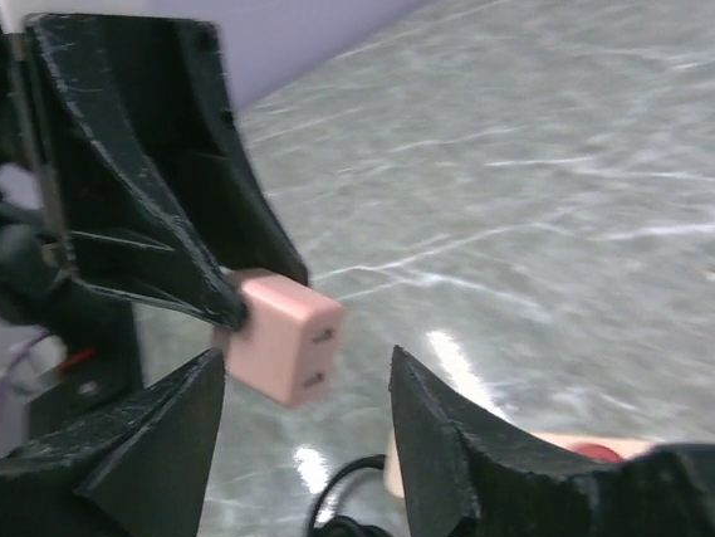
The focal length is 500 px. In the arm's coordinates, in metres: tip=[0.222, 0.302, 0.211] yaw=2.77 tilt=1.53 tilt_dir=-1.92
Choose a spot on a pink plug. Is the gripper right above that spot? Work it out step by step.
Pink plug: pixel (280, 355)
Spot straight below the gripper: (433, 518)
Error right in the picture ≈ -0.016 m
Error up in the picture ≈ 0.014 m
Picture right, in the arm's axes = (cos(yaw), sin(yaw)) = (cos(2.77), sin(2.77)) = (-0.932, 0.363)
Picture up, in the arm's axes = (-sin(yaw), cos(yaw)) = (-0.363, -0.932)
Move = error right · picture right + error up · picture up = -0.016 · (-0.932, 0.363) + 0.014 · (-0.363, -0.932) = (0.010, -0.019) m
Goal = tip + move = (0.222, 0.302) + (0.010, -0.019) = (0.232, 0.283) m
Distance to move = √(0.010² + (-0.019)²) = 0.021 m
Lined up (within 0.02 m)? 0.021 ≥ 0.02, so no
